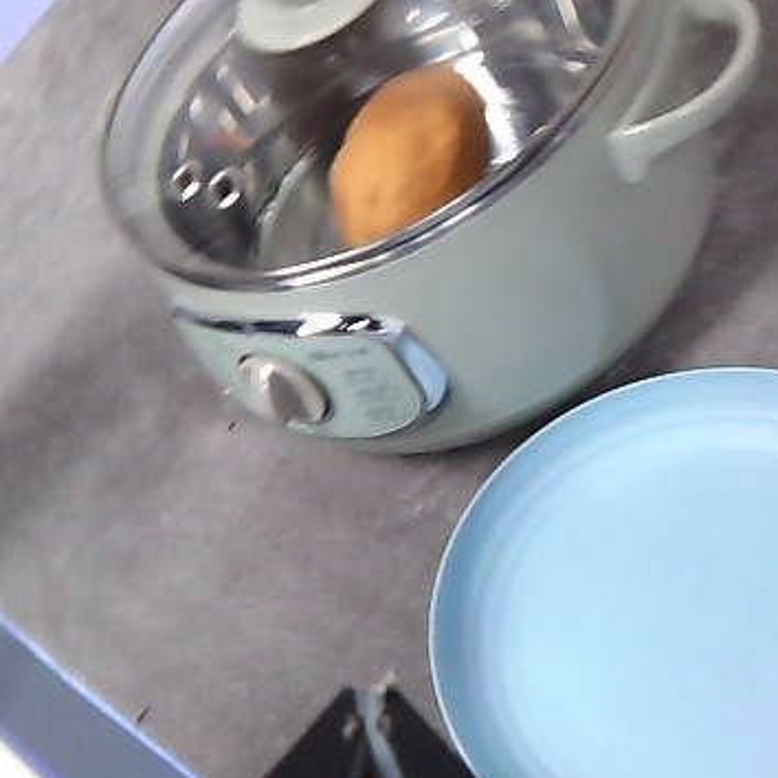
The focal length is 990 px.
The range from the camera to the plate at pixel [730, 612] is 14.4 in.
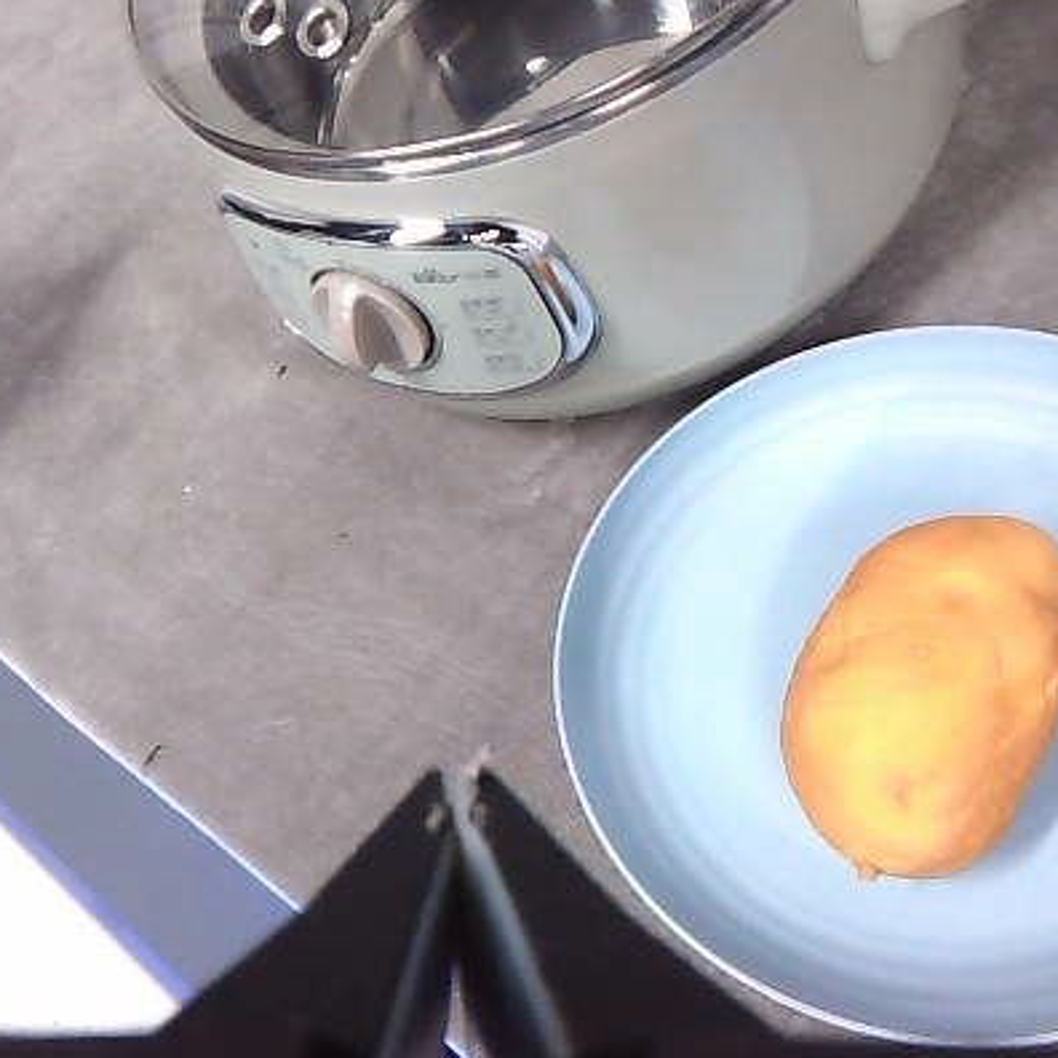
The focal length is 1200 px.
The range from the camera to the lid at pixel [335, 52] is 16.8 in.
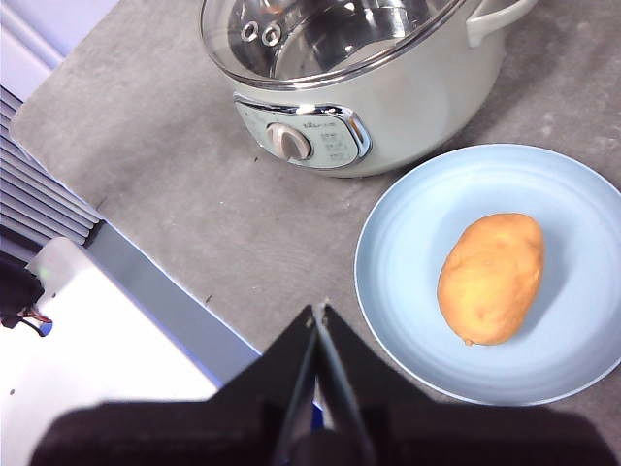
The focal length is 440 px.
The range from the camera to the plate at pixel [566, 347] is 11.6 in.
